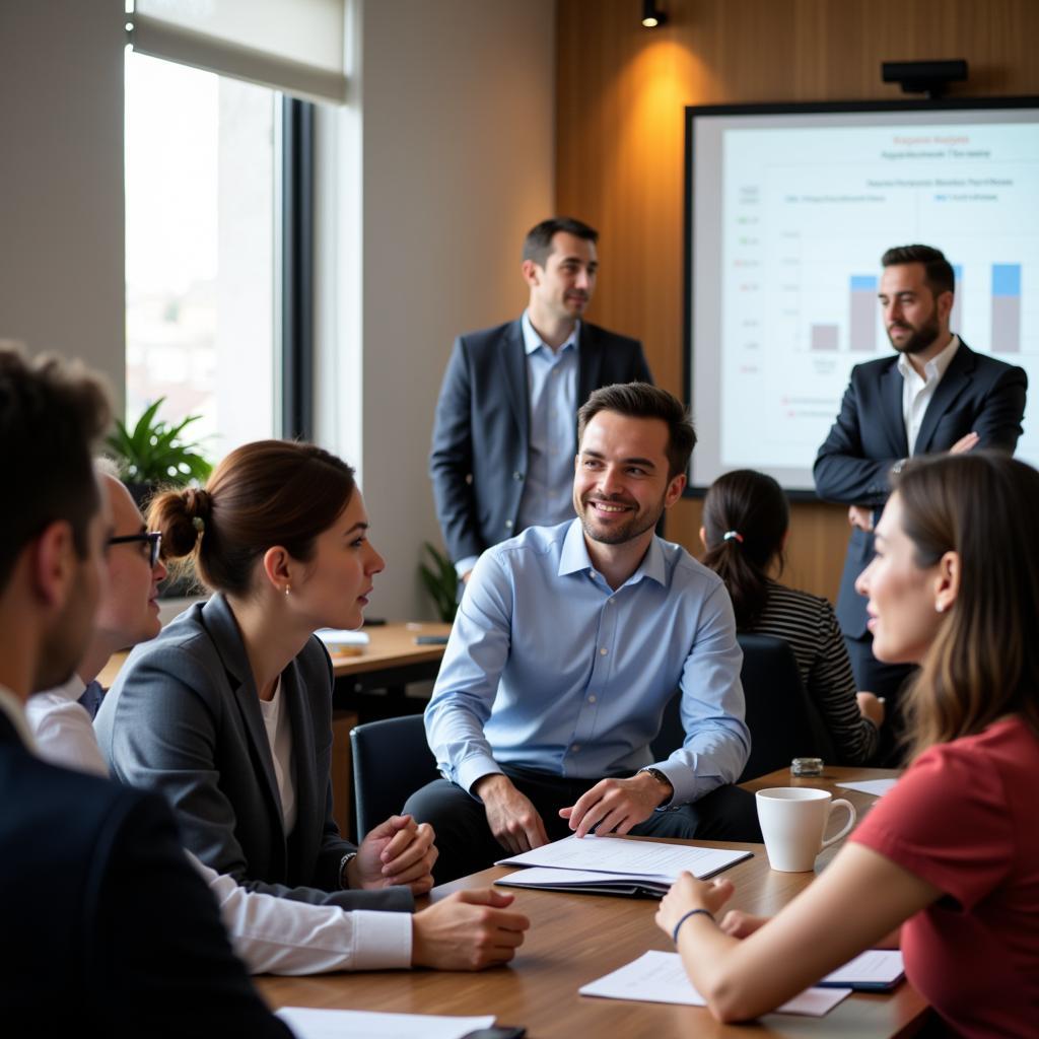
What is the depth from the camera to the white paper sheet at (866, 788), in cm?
253.1
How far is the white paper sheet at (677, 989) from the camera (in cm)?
148.5
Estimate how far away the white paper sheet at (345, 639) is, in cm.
430.9
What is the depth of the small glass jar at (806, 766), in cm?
266.6
